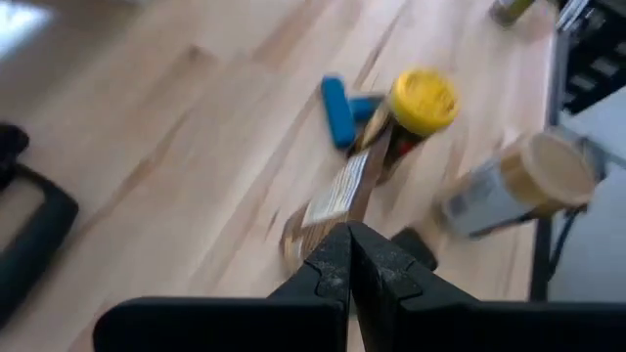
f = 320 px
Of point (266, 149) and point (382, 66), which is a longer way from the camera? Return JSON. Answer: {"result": "point (382, 66)"}
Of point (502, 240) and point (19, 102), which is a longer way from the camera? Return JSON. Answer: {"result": "point (502, 240)"}
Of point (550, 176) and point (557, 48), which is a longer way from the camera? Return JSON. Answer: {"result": "point (557, 48)"}
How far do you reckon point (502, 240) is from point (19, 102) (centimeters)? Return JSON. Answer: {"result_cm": 45.0}
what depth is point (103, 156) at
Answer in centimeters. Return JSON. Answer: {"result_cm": 25.5}
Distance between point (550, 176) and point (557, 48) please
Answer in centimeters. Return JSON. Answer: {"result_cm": 40.7}
